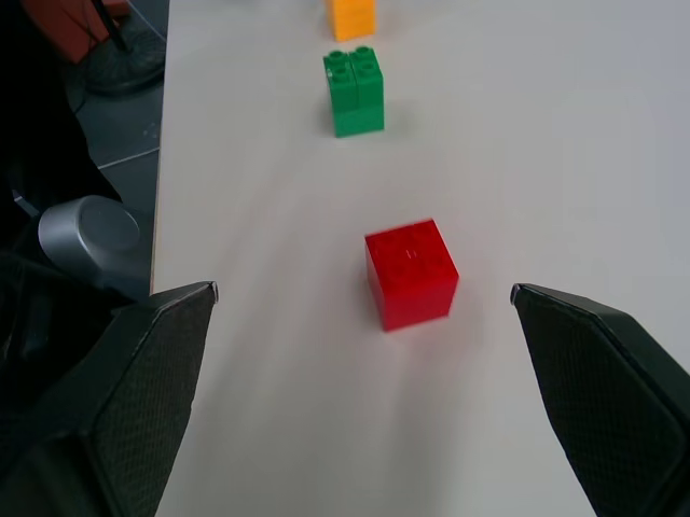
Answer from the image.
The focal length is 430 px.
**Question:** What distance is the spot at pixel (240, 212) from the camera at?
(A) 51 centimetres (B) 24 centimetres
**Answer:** B

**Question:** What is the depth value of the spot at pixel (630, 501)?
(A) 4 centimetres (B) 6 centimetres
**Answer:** B

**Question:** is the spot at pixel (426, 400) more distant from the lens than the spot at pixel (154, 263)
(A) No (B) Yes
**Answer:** A

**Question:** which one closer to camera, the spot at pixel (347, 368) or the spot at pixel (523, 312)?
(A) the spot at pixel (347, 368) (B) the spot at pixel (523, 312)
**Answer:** B

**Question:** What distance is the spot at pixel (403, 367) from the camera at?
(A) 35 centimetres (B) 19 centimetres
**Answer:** B

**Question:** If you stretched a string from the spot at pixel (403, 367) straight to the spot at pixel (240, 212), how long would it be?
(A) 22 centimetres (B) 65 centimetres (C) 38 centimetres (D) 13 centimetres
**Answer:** D

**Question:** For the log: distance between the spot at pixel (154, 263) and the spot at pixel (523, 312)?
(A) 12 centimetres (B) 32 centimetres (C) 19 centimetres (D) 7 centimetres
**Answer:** C

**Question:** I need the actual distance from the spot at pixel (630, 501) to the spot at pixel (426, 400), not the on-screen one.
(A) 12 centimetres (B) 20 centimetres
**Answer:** A

